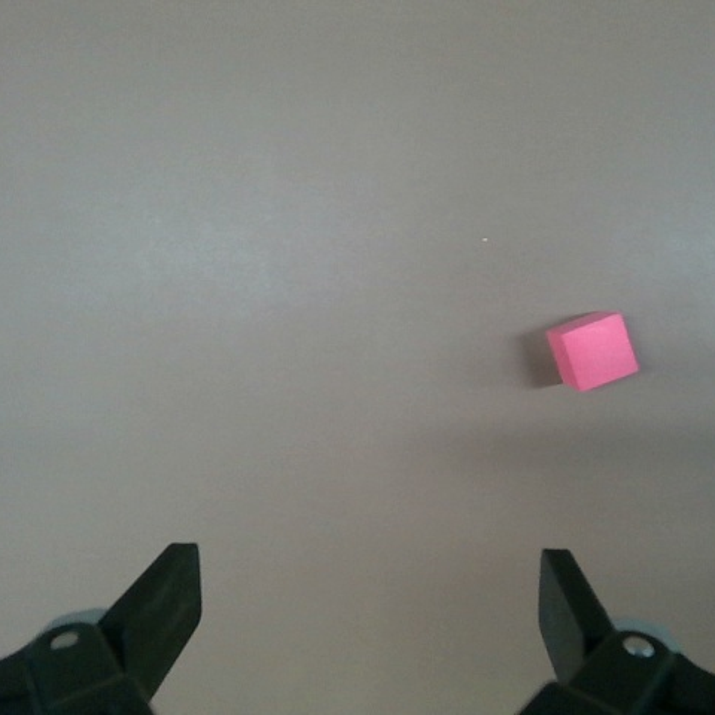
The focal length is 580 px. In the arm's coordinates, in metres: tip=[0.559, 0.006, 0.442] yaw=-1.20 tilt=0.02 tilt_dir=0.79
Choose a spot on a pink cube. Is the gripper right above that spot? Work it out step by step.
Pink cube: pixel (592, 349)
Spot straight below the gripper: (401, 393)
Gap right in the picture: about 0.183 m
Gap up in the picture: about 0.045 m
Picture right, in the arm's axes = (cos(yaw), sin(yaw)) = (cos(-1.20), sin(-1.20)) = (0.362, -0.932)
Picture up, in the arm's axes = (-sin(yaw), cos(yaw)) = (0.932, 0.362)
Move = gap right * picture right + gap up * picture up = 0.183 * (0.362, -0.932) + 0.045 * (0.932, 0.362) = (0.108, -0.154) m
Goal = tip + move = (0.559, 0.006) + (0.108, -0.154) = (0.667, -0.148) m
Length of the move = sqrt(0.108^2 + (-0.154)^2) = 0.188 m
Lined up (within 0.02 m)? 0.188 >= 0.02, so no
